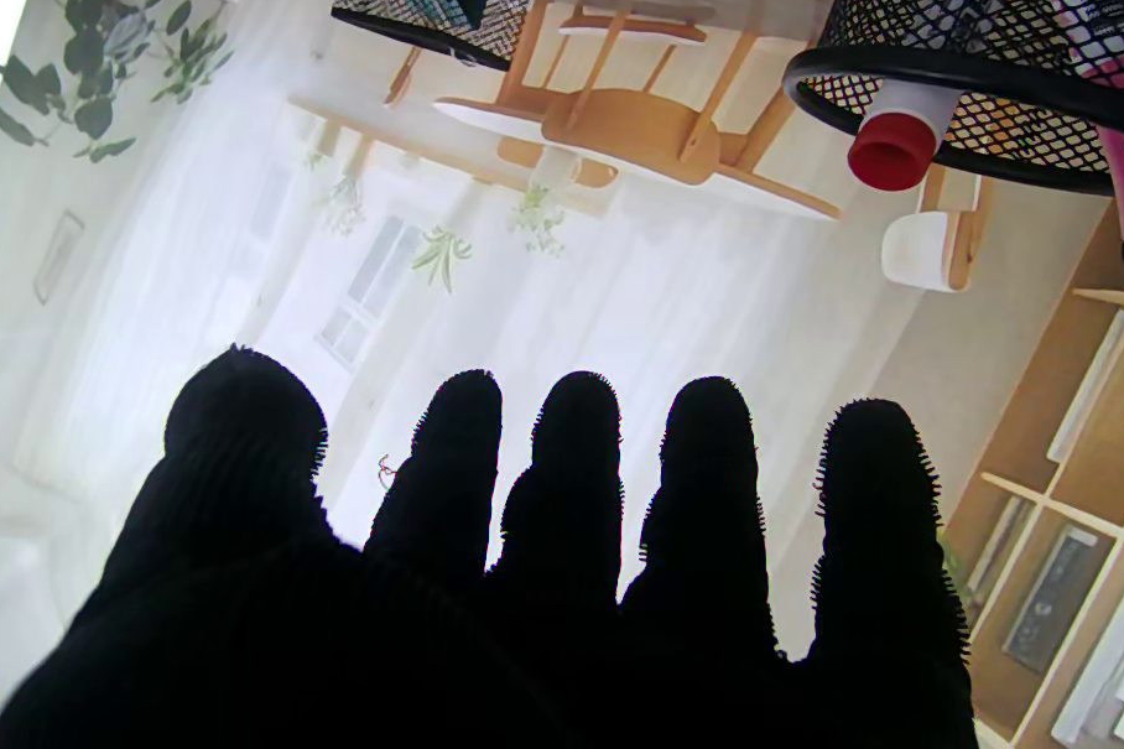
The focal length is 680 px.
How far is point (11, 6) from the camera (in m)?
1.115
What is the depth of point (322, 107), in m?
0.787
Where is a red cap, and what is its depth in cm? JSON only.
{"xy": [893, 146], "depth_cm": 12.6}
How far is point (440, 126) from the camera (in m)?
0.678
